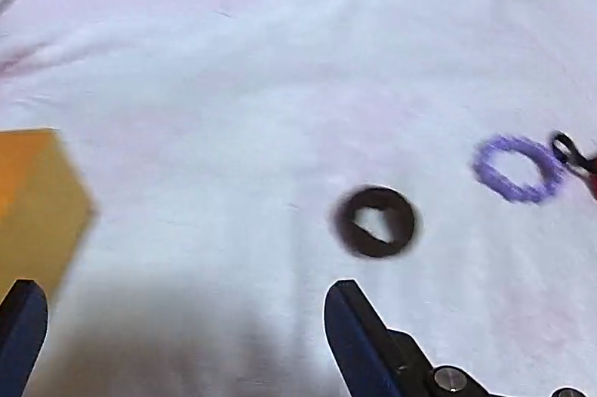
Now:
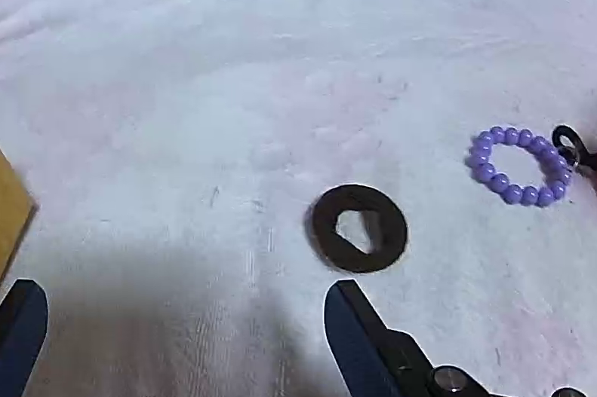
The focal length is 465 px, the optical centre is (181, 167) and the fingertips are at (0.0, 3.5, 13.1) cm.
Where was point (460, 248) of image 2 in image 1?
[468, 238]
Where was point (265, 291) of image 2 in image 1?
[298, 277]
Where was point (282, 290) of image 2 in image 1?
[313, 276]
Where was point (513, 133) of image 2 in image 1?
[514, 141]
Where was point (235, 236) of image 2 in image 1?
[272, 232]
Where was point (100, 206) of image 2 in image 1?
[154, 209]
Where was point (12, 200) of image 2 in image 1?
[78, 203]
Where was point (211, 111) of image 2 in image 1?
[250, 127]
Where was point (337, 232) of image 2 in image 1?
[361, 226]
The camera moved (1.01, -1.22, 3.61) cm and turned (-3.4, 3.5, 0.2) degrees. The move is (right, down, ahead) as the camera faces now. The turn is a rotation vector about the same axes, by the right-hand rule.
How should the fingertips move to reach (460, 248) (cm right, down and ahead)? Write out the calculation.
In image 1: (468, 238)
Lens distortion: large, but it has little effect on this depth
With the camera's turn undone = (468, 238) rotated by (3.4, -3.5, -0.2) degrees = (429, 207)
Shift in y = 207 - 248 = -41 px
Pixels from centre = 207 - 167 = 40 px
Depth = (focal length * move down - pixels from centre * move ahead) / shift = (465 * (-1.22) - 40 * 3.61) / (-41) = (-567.3 - 144.4) / (-41) = -711.7 / (-41) = 17.4 cm
Right of the camera: about 12.2 cm
Down from the camera: about 3.5 cm
From the fingertips = (right, down, depth) - fingertips = (12.2, 3.5, 17.4) - (0.0, 3.5, 13.1) = (12.2, 0.0, 4.3) cm
Between the fingers? no
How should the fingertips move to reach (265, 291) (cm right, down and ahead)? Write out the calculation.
In image 1: (298, 277)
Lens distortion: small
With the camera's turn undone = (298, 277) rotated by (3.4, -3.5, -0.2) degrees = (267, 247)
Shift in y = 247 - 291 = -44 px
Pixels from centre = 247 - 167 = 80 px
Depth = (focal length * move down - pixels from centre * move ahead) / shift = (465 * (-1.22) - 80 * 3.61) / (-44) = (-567.3 - 288.8) / (-44) = -856.1 / (-44) = 19.5 cm
Right of the camera: about 3.6 cm
Down from the camera: about 5.4 cm
From the fingertips = (right, down, depth) - fingertips = (3.6, 5.4, 19.5) - (0.0, 3.5, 13.1) = (3.6, 1.9, 6.4) cm
Between the fingers? no
